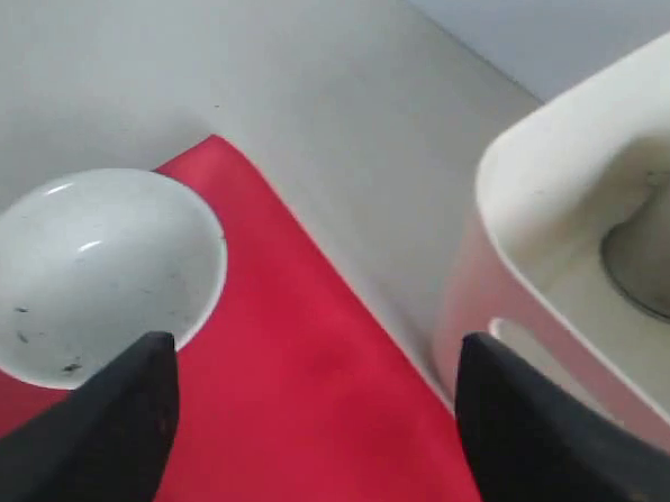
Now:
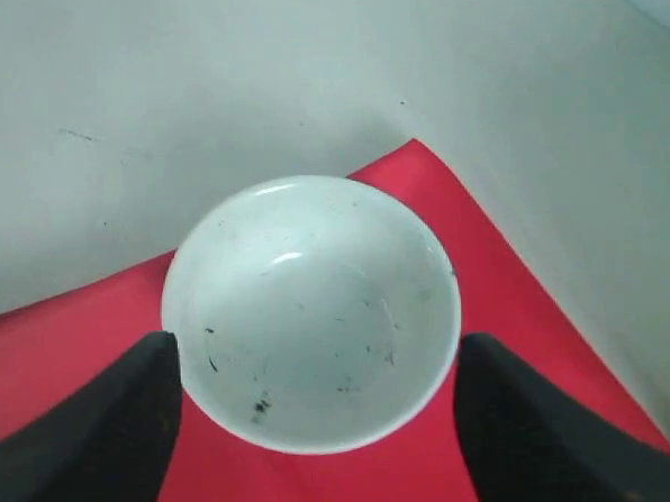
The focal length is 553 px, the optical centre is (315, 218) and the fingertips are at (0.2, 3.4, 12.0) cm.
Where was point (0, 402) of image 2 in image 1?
out of view
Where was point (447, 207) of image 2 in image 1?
[243, 190]
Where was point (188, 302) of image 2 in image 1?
out of view
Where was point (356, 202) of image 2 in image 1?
[148, 189]
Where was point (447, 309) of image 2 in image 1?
[218, 267]
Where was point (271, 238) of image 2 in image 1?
[79, 227]
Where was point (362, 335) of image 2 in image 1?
[168, 302]
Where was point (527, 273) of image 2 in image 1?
[307, 238]
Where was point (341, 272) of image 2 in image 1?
[148, 252]
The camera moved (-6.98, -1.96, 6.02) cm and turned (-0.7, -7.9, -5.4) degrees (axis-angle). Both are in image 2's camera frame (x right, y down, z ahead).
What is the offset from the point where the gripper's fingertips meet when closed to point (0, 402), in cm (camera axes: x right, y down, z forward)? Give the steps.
Same point in image 1: out of view, so can't triangulate
Depth by eye ≈ 25.5 cm
Right of the camera ≈ -14.4 cm
Down from the camera ≈ 8.4 cm
Offset = (right, down, depth) - fingertips = (-14.4, 8.4, 25.5) - (0.2, 3.4, 12.0) = (-14.6, 5.0, 13.5) cm
Between the fingers? no
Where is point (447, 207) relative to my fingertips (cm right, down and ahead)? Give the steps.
Same point in image 1: (243, 190)
Lens distortion: small
With the camera's turn undone = (243, 190) rotated by (0.7, 7.9, 5.4) degrees = (323, 180)
Disparity in x = 323 - 447 = -124 px
Pixels from centre = 323 - 315 = 8 px
Depth = (focal length * move right - pixels from centre * move ahead) / disparity = (553 * (-6.98) - 8 * 6.02) / (-124) = (-3859.94 - 48.16) / (-124) = -3908.1 / (-124) = 31.5 cm
Right of the camera = (x - centre x) * depth / focal length = (447 - 315) * 31.5 / 553 = 7.5 cm
Down from the camera = (y - centre y) * depth / focal length = (207 - 218) * 31.5 / 553 = -0.6 cm
Offset = (right, down, depth) - fingertips = (7.5, -0.6, 31.5) - (0.2, 3.4, 12.0) = (7.3, -4.0, 19.5) cm
Between the fingers? no
